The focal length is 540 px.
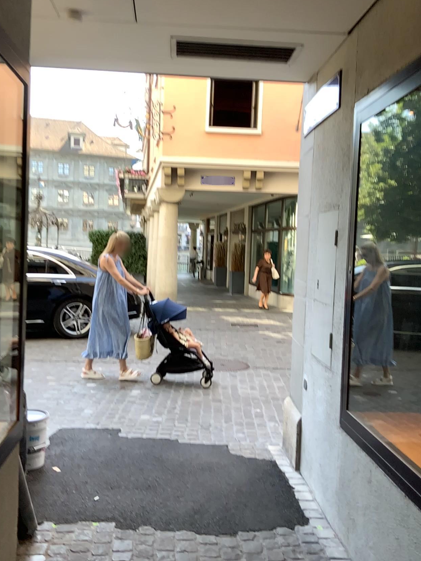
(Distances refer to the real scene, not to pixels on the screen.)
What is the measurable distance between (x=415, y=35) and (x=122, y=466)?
9.68ft

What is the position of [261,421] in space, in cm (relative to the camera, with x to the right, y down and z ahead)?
(44, 123, 472)

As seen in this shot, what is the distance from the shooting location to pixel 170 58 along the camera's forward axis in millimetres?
3348

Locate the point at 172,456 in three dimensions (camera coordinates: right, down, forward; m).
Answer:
(-0.26, 1.22, 3.74)

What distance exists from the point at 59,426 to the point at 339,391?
249 cm

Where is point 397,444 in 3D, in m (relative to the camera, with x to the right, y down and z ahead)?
(0.79, 0.69, 2.29)

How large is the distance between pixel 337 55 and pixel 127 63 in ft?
4.47

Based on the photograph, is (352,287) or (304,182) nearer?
(352,287)

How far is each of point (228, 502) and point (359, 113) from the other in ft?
7.29

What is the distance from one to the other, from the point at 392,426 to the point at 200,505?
1.21 metres

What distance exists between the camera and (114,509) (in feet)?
9.72

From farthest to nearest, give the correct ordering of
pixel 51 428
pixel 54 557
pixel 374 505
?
pixel 51 428
pixel 54 557
pixel 374 505

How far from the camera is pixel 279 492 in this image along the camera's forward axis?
10.6ft

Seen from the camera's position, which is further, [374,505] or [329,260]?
[329,260]

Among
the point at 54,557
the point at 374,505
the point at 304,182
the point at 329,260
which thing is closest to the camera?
the point at 374,505

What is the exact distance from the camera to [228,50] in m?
3.15

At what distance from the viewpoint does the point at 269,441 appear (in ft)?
13.8

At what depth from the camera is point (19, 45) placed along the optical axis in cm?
215

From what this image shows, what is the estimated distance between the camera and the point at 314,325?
10.8 feet

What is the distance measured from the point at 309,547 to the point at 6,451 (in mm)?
1537

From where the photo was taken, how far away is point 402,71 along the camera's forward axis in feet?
7.11

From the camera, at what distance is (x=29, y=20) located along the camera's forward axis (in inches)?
100

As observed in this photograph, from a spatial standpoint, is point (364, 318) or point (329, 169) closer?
point (364, 318)
